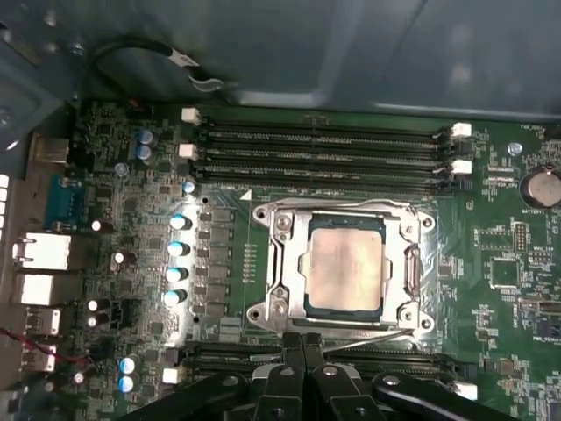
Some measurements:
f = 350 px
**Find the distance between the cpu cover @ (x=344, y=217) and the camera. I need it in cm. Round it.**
19 centimeters

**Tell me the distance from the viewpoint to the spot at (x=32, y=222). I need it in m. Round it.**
0.17 meters

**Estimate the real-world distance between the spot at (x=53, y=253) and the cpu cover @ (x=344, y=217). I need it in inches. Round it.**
6 inches

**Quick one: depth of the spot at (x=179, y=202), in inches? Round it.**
8 inches

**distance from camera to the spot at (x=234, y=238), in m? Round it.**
0.19 meters

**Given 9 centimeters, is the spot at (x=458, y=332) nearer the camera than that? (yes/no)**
no

